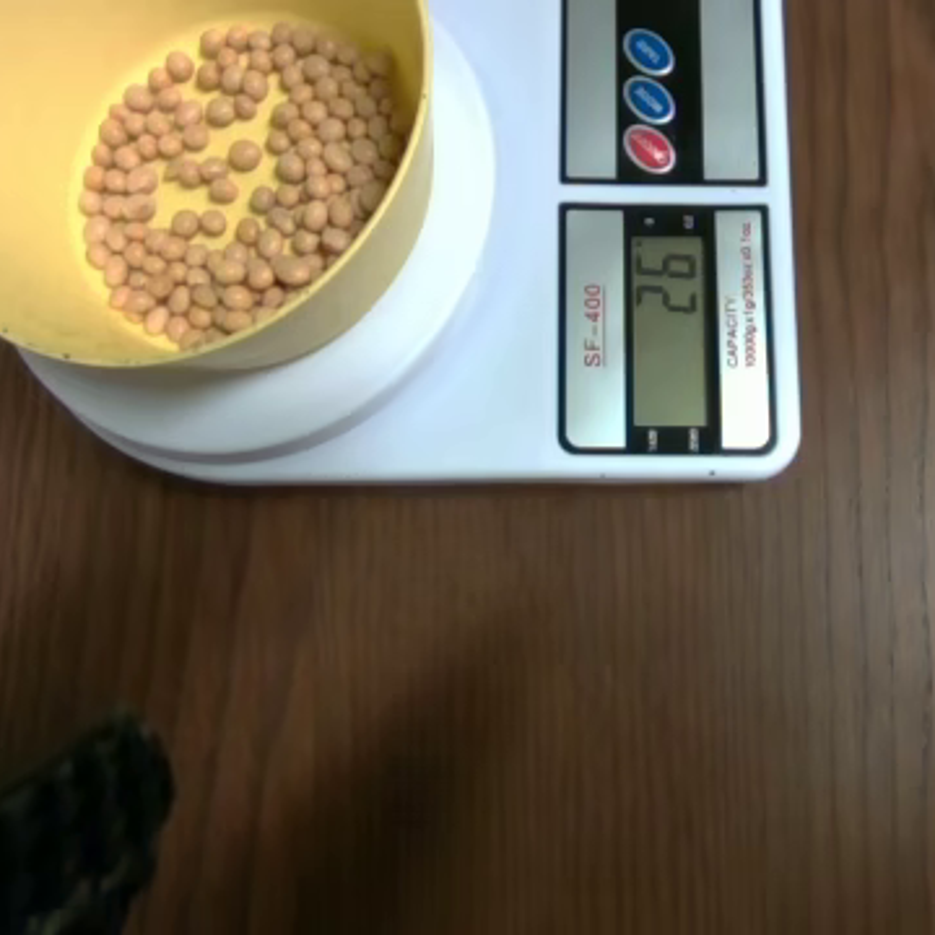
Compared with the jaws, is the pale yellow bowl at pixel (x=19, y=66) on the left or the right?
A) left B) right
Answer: A
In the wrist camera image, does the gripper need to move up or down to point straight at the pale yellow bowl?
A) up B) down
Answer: A
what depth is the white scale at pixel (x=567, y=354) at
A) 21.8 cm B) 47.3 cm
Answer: A
